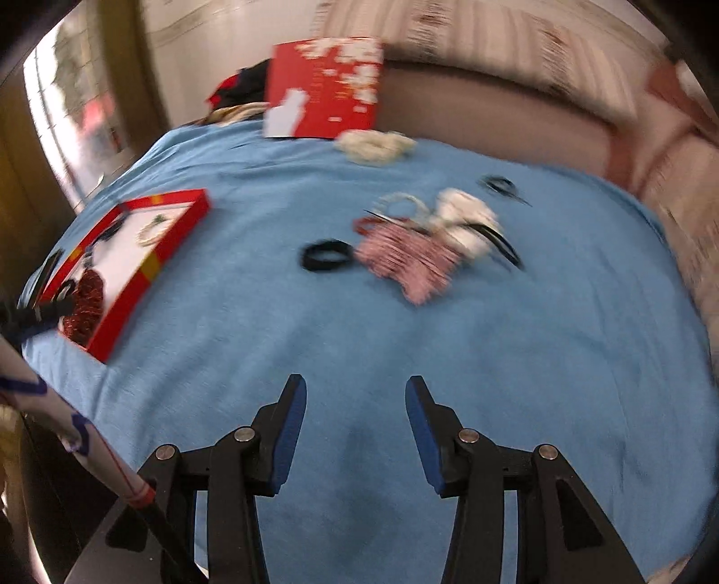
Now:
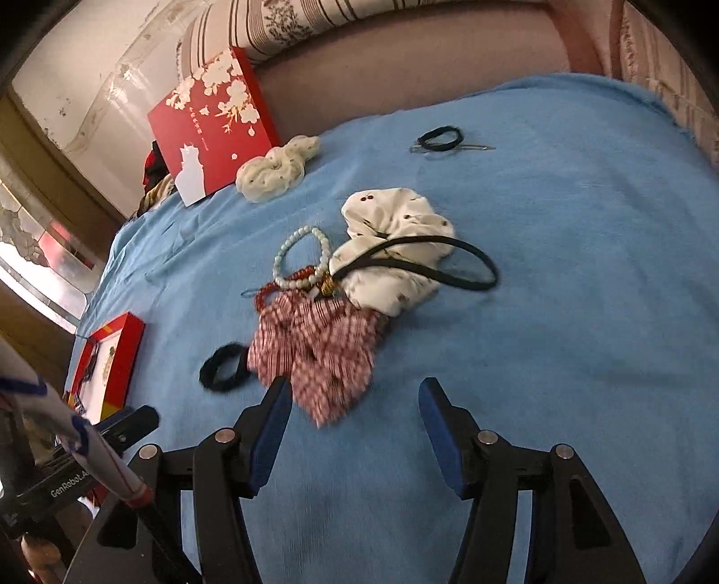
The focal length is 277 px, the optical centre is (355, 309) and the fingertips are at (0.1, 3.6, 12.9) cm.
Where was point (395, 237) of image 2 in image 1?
[477, 224]
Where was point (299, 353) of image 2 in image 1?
[410, 257]
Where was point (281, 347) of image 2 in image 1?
[392, 250]
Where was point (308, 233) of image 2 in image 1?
[409, 199]
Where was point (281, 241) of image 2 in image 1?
[379, 196]
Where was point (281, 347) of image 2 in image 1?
[393, 251]
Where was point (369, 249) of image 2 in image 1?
[461, 223]
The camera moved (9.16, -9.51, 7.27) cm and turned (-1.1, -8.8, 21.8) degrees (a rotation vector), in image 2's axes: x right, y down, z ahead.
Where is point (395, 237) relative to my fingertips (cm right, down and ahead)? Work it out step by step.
In image 1: (477, 224)
Lens distortion: too large to triangulate
Estimated depth ~ 15.7 cm
Right of the camera = (x - centre x) * depth / focal length = (395 - 355) * 15.7 / 277 = 2.3 cm
Down from the camera = (y - centre y) * depth / focal length = (237 - 309) * 15.7 / 277 = -4.1 cm
Offset = (right, down, depth) - fingertips = (2.3, -4.1, 15.7) - (0.1, 3.6, 12.9) = (2.2, -7.7, 2.8) cm
Between the fingers? no
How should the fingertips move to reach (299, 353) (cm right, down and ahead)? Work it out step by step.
In image 1: (410, 257)
Lens distortion: small
Corrected for the turn = (410, 257) rotated by (1.1, 8.8, -21.8) degrees = (429, 224)
Disparity in x = 429 - 299 = 130 px
Pixels from centre = 429 - 355 = 74 px
Depth = (focal length * move right - pixels from centre * move ahead) / disparity = (277 * 9.16 - 74 * 7.27) / 130 = (2537.32 - 537.98) / 130 = 1999.34 / 130 = 15.4 cm
Right of the camera = (x - centre x) * depth / focal length = (299 - 355) * 15.4 / 277 = -3.1 cm
Down from the camera = (y - centre y) * depth / focal length = (353 - 309) * 15.4 / 277 = 2.4 cm
Offset = (right, down, depth) - fingertips = (-3.1, 2.4, 15.4) - (0.1, 3.6, 12.9) = (-3.2, -1.2, 2.5) cm
Between the fingers? no
